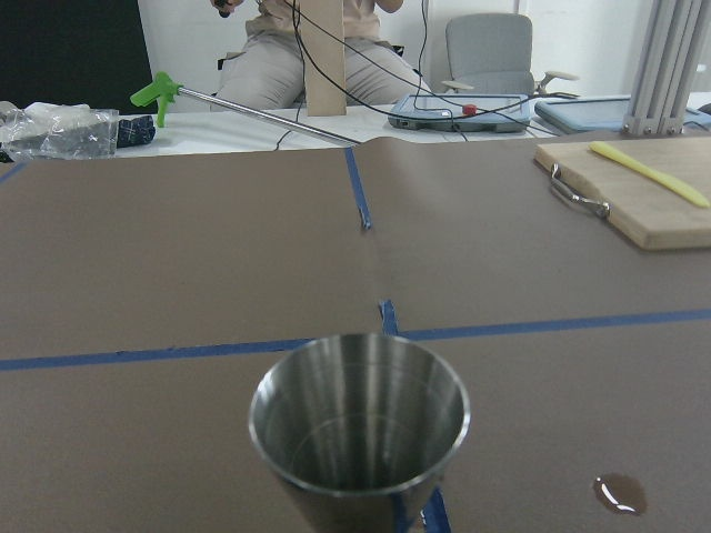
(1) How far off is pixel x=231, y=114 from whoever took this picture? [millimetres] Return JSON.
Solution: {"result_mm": 1264}
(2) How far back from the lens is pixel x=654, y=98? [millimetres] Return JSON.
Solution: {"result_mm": 638}
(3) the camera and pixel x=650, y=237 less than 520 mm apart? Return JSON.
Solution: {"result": true}
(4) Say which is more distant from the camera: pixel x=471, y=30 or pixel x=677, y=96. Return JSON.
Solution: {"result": "pixel x=471, y=30"}
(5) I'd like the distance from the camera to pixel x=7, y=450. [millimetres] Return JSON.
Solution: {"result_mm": 250}
